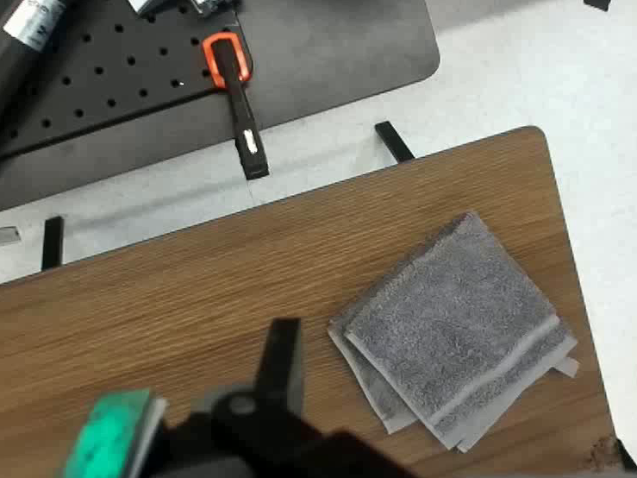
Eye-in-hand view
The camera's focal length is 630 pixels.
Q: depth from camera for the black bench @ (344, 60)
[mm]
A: 538
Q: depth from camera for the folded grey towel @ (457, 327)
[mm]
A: 620
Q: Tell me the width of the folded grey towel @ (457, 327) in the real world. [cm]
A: 20.3
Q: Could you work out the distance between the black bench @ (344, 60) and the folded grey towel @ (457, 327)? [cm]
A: 27.0
